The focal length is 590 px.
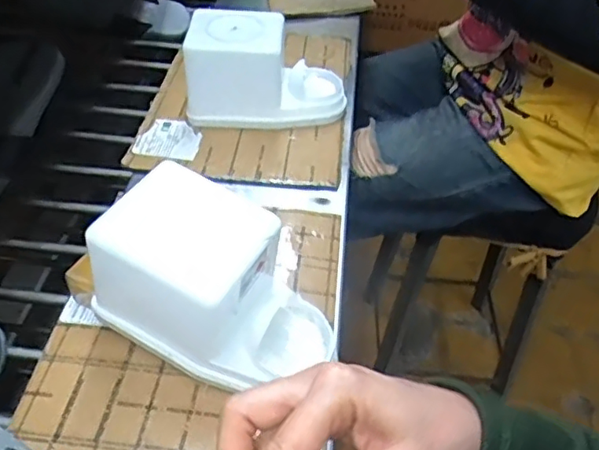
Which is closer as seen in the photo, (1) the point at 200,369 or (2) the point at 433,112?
(1) the point at 200,369

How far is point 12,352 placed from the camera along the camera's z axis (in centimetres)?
53.2

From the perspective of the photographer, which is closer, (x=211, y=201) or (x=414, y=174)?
(x=211, y=201)

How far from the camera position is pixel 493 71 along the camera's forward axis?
83.7 centimetres

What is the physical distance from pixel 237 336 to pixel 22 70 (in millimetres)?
493

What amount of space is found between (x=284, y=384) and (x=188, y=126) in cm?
50.7

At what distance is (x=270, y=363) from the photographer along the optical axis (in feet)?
1.44

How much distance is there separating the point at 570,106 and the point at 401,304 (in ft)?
2.05

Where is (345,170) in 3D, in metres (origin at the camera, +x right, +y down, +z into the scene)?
(0.052, -0.062, 0.670)

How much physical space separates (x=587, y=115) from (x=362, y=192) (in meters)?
0.33

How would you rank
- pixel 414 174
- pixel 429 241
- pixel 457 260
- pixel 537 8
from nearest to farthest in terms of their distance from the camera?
pixel 537 8, pixel 414 174, pixel 429 241, pixel 457 260

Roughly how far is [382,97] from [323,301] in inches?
23.09

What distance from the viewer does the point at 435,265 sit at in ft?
5.71

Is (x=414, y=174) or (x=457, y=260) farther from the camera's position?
(x=457, y=260)

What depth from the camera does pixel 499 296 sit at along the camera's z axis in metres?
1.44

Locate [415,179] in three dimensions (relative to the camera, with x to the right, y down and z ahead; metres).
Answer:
(0.170, -0.066, 0.860)

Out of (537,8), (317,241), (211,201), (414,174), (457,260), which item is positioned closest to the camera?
(211,201)

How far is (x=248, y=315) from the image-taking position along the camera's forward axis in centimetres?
45.3

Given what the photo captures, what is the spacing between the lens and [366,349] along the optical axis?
1.58 meters

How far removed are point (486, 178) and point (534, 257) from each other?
234 mm

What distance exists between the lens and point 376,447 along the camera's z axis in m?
0.25

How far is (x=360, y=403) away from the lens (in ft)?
0.80

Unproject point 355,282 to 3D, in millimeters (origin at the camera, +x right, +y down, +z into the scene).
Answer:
(145, 149, 1517)
